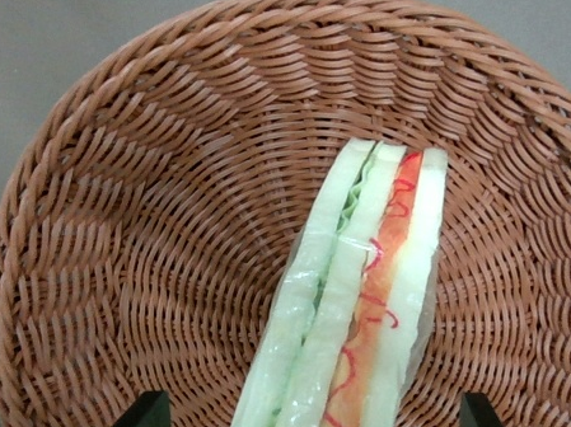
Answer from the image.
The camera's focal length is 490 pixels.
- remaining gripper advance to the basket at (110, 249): 9 centimetres.
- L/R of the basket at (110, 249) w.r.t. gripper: Left.
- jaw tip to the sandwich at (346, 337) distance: 2 centimetres.
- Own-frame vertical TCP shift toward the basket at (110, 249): Up.
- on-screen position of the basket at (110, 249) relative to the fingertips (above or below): Above.
